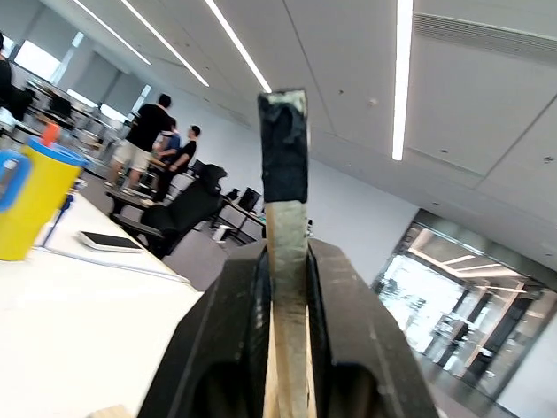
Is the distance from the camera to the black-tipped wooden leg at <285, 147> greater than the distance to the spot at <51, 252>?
no
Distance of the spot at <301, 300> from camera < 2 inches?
no
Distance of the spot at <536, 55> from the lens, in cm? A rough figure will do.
181 centimetres, roughly.
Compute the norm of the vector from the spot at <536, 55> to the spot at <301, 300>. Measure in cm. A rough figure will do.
My estimate is 268 centimetres.
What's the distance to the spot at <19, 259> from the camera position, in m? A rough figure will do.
Around 0.47 metres.
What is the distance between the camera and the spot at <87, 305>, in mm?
It's about 462 millimetres away.
